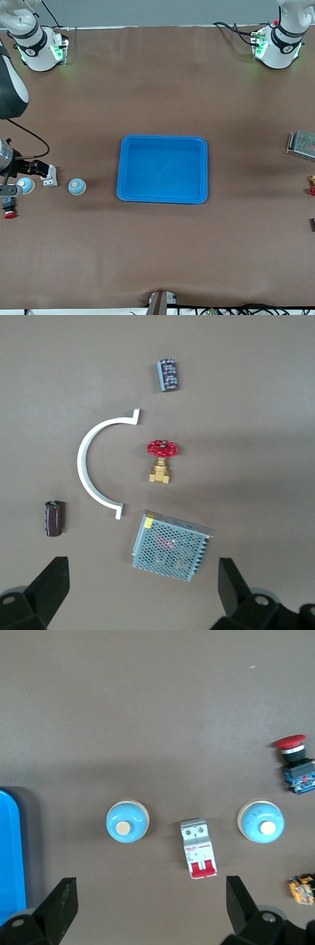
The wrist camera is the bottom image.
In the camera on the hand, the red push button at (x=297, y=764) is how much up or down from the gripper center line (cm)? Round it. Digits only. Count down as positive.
-7
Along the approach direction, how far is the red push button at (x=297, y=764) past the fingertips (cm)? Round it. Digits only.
19
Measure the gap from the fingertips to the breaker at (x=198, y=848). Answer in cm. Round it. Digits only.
17
